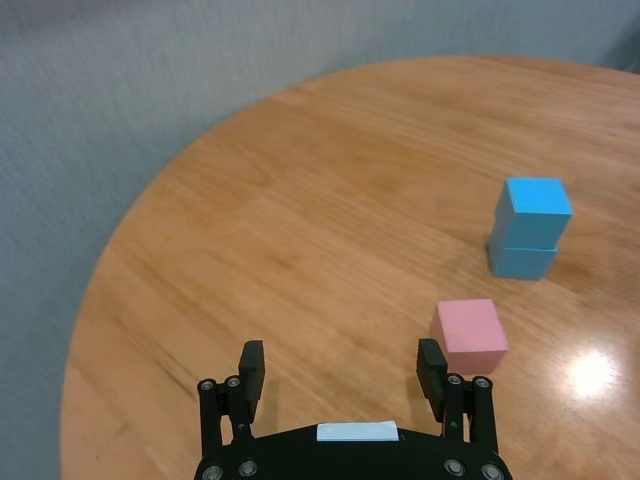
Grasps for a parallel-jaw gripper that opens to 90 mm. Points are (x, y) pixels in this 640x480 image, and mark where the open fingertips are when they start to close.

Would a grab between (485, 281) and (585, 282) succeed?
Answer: No

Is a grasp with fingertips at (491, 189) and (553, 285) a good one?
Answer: Yes

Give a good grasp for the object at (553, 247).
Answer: [[476, 230], [567, 233]]

